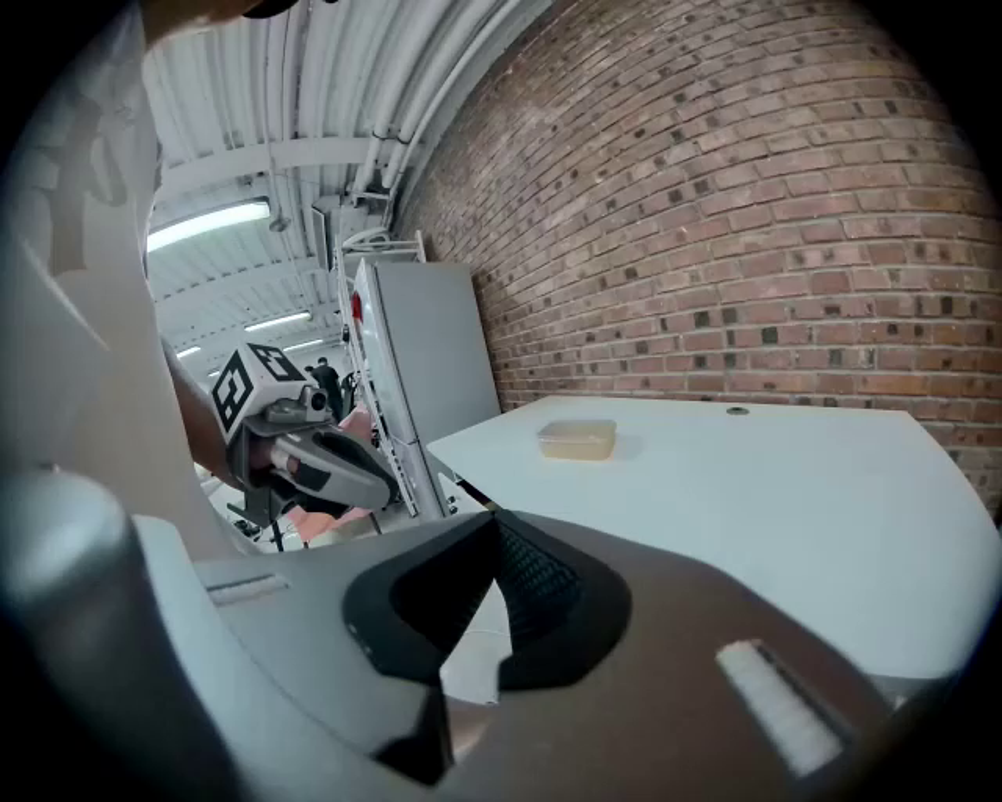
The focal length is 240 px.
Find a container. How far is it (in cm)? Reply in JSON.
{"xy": [578, 442], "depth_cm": 44.4}
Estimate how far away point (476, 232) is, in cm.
113.6
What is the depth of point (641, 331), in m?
0.67
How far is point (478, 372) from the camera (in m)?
1.24
